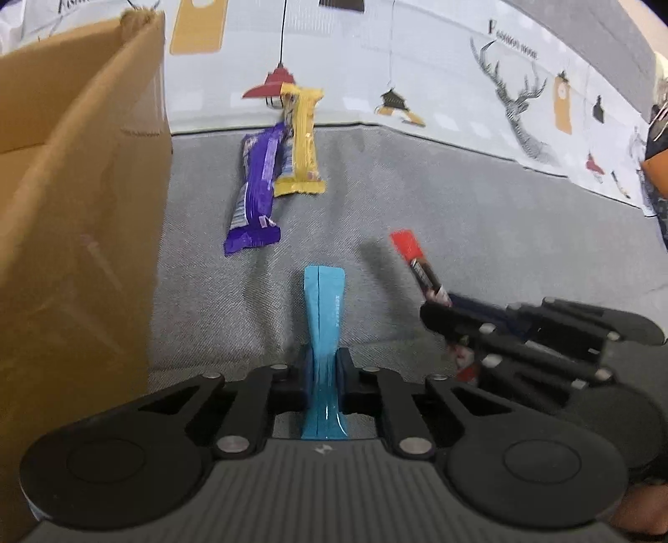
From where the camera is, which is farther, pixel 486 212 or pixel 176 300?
pixel 486 212

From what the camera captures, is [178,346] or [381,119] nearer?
[178,346]

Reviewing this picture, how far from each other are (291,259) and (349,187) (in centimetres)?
8.2

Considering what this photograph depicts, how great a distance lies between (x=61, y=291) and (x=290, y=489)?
8.4cm

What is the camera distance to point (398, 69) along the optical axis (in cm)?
31.7

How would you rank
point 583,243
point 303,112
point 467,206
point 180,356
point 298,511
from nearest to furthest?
point 298,511 < point 180,356 < point 303,112 < point 467,206 < point 583,243

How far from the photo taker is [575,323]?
0.127 metres

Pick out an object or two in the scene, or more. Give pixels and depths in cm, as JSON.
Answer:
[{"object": "cardboard box", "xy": [75, 234], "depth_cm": 7.7}, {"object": "purple snack bar", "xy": [257, 192], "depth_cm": 20.4}, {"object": "yellow snack bar", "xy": [303, 146], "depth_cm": 22.5}, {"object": "printed cloth", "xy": [459, 84], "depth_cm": 34.2}, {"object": "blue sachet", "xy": [324, 309], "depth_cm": 16.4}]

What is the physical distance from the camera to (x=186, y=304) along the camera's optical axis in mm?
179

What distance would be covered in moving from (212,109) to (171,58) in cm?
9.5

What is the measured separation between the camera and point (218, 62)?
26.2cm

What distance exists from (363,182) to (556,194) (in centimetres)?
30.5

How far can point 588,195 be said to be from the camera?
1.239 ft

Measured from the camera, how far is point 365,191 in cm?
24.6

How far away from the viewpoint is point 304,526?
1.53 inches

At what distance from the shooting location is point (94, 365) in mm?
90

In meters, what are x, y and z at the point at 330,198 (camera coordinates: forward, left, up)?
(0.235, -0.002, 0.063)

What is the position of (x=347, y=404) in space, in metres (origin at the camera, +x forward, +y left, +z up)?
(0.097, -0.007, -0.041)
